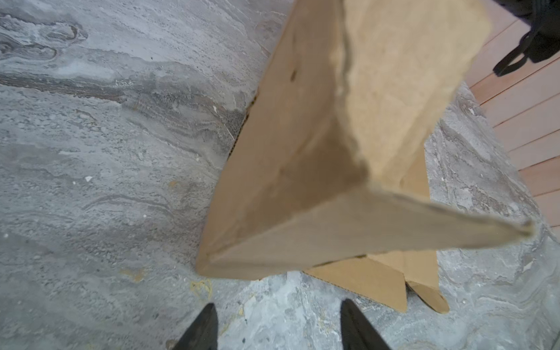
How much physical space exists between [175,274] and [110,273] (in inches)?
1.44

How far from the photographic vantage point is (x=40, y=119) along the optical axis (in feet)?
0.492

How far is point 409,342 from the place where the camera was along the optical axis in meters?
0.208

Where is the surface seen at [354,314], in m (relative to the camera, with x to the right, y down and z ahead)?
(0.027, 0.047, 0.079)

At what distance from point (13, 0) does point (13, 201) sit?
15.2 cm

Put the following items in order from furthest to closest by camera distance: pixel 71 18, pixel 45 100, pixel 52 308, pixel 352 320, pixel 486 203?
pixel 486 203
pixel 71 18
pixel 45 100
pixel 52 308
pixel 352 320

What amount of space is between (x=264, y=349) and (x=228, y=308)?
37 millimetres

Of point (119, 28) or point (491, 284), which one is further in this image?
point (491, 284)

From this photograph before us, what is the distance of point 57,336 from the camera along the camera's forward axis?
114mm

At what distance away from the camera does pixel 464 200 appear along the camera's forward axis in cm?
36.1

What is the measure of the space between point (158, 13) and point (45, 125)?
0.149 meters

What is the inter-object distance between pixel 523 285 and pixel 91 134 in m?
0.574

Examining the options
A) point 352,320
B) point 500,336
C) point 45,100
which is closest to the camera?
point 352,320

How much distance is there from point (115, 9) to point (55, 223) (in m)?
0.186

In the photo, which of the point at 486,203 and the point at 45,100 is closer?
the point at 45,100

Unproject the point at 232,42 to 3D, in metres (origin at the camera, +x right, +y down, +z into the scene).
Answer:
(-0.054, -0.140, 0.261)

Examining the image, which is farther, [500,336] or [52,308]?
[500,336]

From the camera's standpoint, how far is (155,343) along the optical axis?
129 millimetres

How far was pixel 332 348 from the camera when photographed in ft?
0.568

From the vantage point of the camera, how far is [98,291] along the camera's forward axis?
0.128 metres

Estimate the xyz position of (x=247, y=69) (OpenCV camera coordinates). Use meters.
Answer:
(-0.036, -0.109, 0.255)

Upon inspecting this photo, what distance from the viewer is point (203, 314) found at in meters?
0.082

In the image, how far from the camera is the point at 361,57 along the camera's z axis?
0.055 metres
